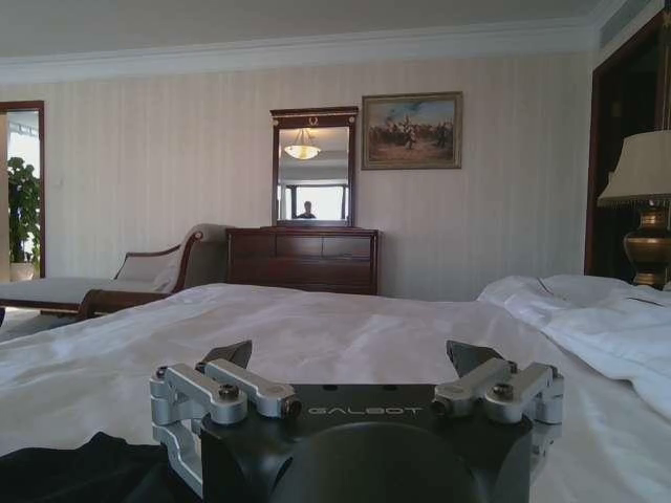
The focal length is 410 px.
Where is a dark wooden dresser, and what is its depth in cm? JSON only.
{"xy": [320, 259], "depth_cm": 298.8}
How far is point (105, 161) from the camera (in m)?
3.802
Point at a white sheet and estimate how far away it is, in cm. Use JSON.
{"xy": [73, 381], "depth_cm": 52.5}
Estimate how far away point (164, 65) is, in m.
3.663
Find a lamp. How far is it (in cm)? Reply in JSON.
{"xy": [304, 149], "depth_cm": 342.2}
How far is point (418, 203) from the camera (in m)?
3.312
